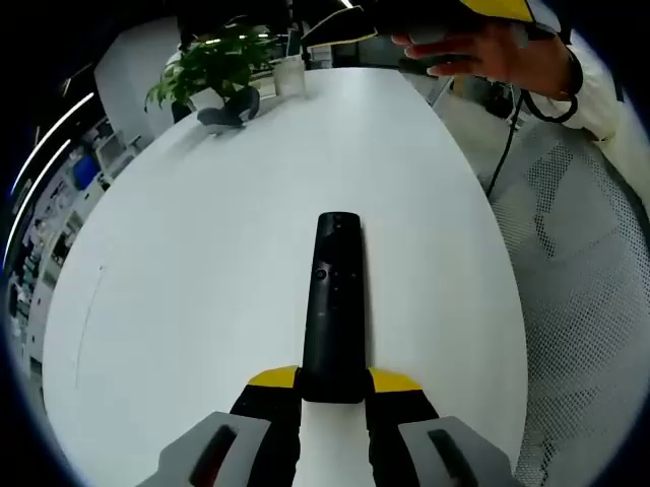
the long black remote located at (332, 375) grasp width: 0.034 m
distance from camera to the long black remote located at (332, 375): 0.107 m
